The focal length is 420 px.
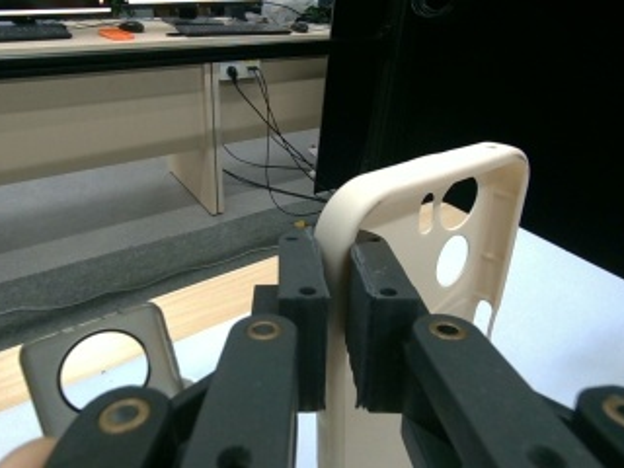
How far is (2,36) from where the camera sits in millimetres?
1304

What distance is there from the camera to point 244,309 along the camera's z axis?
0.498 metres

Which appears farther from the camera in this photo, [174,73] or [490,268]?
[174,73]

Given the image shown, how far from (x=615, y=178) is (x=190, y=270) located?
4.373 feet

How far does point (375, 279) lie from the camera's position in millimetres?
84

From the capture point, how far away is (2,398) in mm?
375

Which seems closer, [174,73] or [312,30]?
[174,73]

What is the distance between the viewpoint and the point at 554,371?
426mm

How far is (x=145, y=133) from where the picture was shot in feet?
5.141

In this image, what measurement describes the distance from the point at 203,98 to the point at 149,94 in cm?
20.9

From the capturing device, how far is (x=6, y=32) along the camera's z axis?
134.5 cm

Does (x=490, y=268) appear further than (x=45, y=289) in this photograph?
No

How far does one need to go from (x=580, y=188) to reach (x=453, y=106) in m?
0.438

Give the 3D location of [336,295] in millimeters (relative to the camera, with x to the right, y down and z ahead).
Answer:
(6, 15, 105)

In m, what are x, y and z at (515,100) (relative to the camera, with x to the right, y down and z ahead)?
(0.550, -0.361, 1.163)

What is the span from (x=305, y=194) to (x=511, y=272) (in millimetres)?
1621

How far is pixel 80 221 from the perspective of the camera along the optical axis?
1817 millimetres

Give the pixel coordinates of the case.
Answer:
(437,254)
